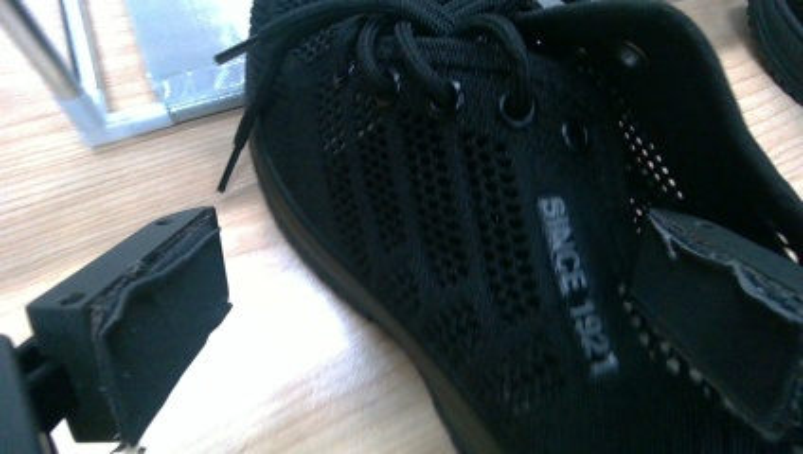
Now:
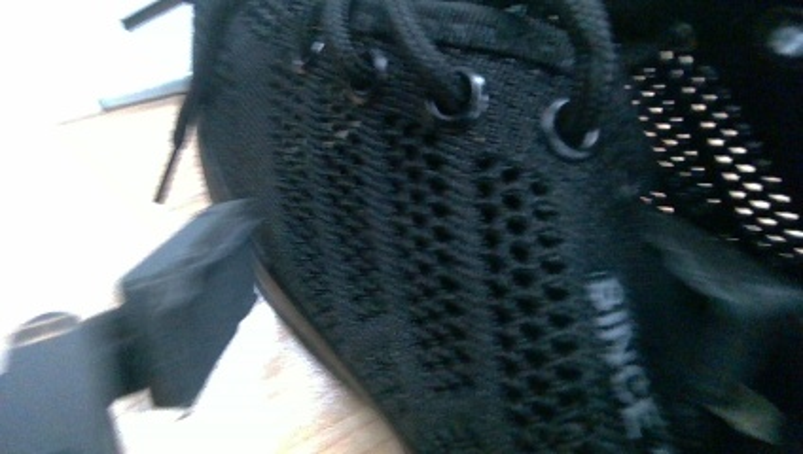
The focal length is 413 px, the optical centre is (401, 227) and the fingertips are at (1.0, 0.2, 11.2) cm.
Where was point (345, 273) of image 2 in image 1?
[374, 219]
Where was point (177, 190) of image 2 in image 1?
[237, 181]
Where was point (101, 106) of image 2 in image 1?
[173, 119]
